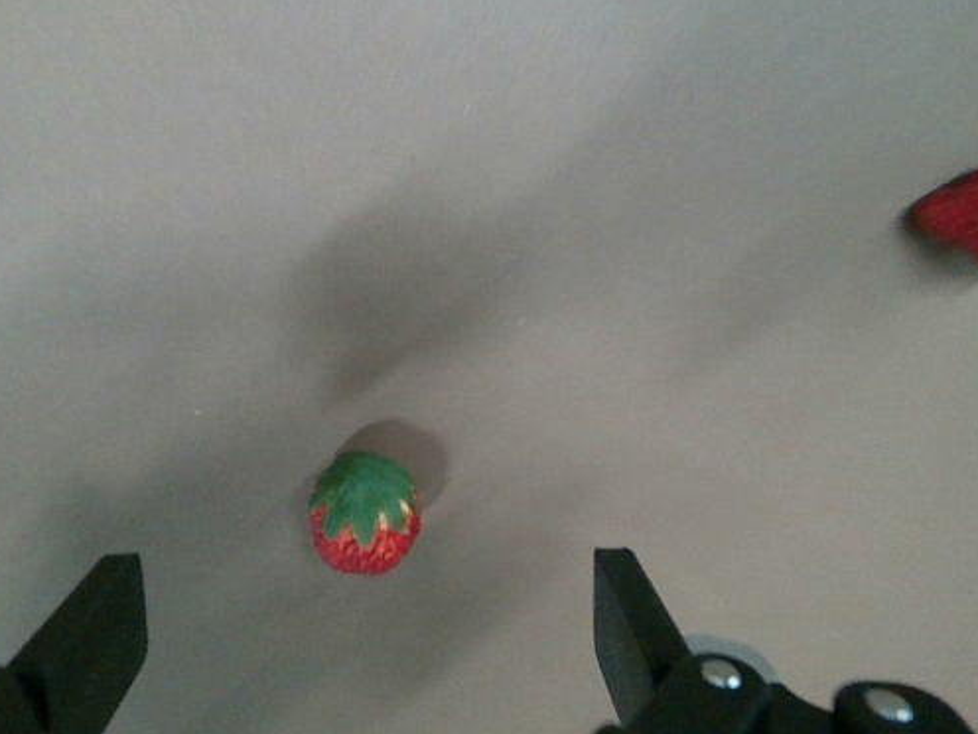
The breadth of the strawberry at (361, 512) is about 3.0 cm.
The strawberry at (361, 512) is at a depth of 20.6 cm.
